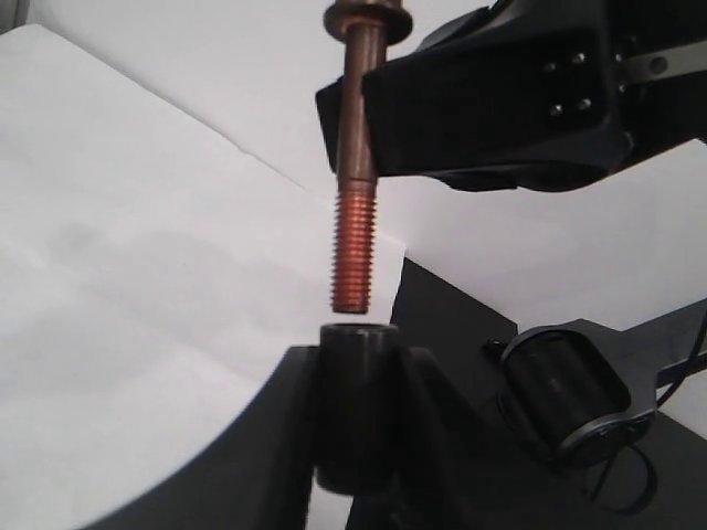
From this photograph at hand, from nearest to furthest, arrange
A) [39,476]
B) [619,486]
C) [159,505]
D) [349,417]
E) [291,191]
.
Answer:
1. [159,505]
2. [349,417]
3. [39,476]
4. [619,486]
5. [291,191]

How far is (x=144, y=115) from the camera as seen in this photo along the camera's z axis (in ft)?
2.283

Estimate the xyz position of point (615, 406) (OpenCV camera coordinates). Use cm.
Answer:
(18.2, 11.6, 38.4)

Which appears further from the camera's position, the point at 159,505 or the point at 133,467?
the point at 133,467

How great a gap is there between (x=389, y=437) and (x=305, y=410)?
0.073ft

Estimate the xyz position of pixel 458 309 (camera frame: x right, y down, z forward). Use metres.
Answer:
(0.135, 0.089, 0.706)

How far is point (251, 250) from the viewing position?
585 mm

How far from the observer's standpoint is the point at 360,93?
12.4cm

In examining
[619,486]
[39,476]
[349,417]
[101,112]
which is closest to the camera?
[349,417]

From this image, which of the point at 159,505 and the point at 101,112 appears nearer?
the point at 159,505

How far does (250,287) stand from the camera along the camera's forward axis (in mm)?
537

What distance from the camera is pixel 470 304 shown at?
0.730m

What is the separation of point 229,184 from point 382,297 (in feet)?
0.760

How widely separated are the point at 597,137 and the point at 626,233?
1.939ft

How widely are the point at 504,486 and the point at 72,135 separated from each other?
629mm

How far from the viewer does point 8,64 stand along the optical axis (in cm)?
63.3

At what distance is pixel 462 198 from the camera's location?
692mm

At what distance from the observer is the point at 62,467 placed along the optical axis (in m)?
0.330

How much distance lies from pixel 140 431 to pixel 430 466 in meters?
0.344

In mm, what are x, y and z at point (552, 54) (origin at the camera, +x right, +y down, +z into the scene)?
(45, -42, 123)

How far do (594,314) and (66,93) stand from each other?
2.318ft

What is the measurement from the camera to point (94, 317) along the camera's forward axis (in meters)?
0.423

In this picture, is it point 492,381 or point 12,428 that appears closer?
point 12,428
